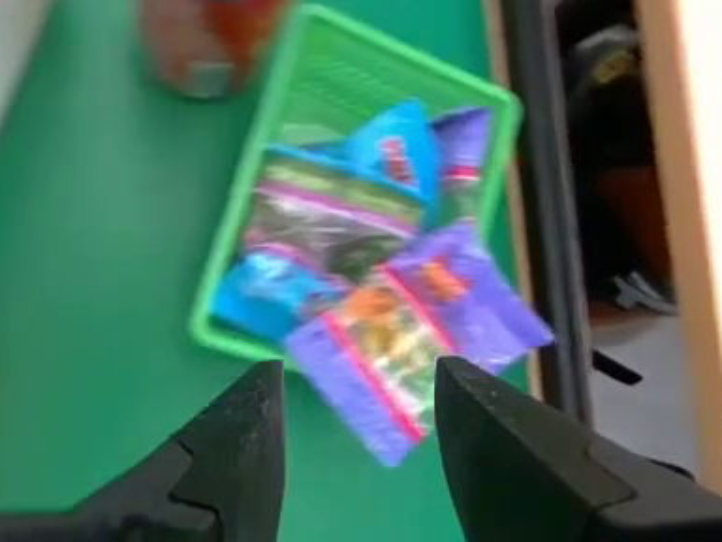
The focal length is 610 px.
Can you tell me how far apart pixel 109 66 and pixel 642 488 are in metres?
0.295

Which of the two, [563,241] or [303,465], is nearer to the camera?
[303,465]

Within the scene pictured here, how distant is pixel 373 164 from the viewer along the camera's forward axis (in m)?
0.279

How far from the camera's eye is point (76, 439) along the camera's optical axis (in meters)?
0.268

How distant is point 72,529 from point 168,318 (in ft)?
0.873

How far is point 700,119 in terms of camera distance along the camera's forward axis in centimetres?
39.2

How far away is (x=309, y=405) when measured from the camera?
0.311 meters

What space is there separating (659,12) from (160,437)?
386 millimetres

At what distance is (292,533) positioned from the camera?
302mm

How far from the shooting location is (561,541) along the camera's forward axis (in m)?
0.067

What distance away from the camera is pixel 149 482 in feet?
0.202

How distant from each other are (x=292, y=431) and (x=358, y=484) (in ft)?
0.150

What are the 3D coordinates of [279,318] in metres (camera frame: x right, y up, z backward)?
(-0.036, -0.021, -0.266)

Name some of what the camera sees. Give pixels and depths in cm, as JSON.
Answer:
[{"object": "green tray", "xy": [345, 68], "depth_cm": 29.3}]

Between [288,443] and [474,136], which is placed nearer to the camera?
[474,136]

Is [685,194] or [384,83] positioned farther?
[685,194]

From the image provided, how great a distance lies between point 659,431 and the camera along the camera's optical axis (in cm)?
114.0

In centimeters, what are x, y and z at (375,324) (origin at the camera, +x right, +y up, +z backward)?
(0.5, -2.2, -25.7)
